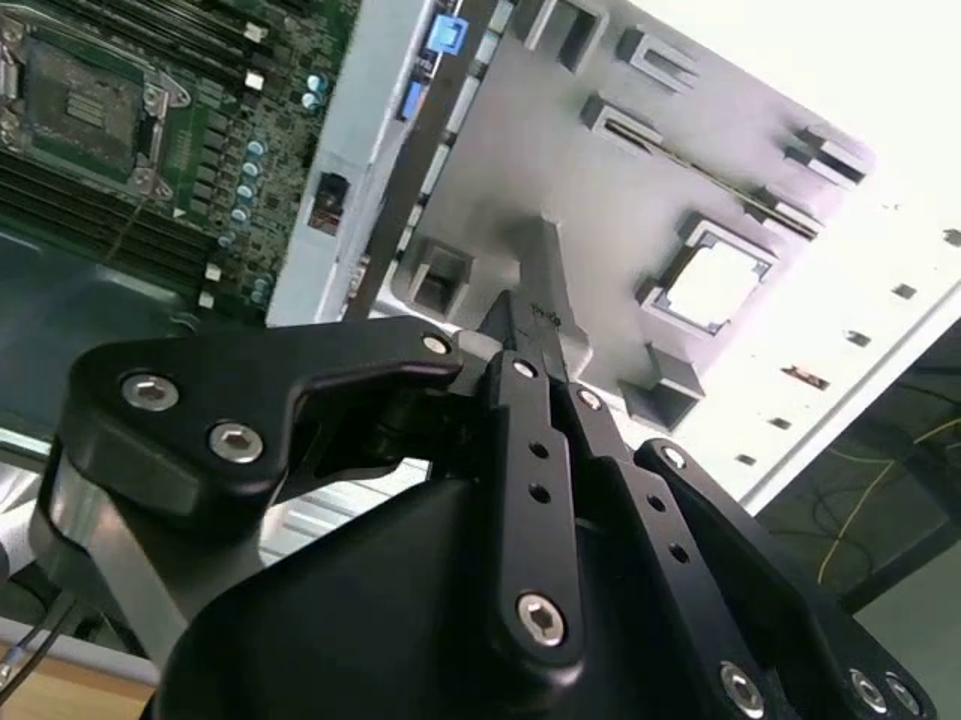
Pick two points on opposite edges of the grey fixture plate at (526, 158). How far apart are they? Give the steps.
Actual size ≈ 21.4 cm
Edges: (467, 118), (764, 296)
Size in pixels = √((764 − 467)² + (296 − 118)²) = 346 px
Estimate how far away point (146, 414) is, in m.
0.07
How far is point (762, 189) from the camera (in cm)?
33.9
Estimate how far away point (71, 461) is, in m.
0.07
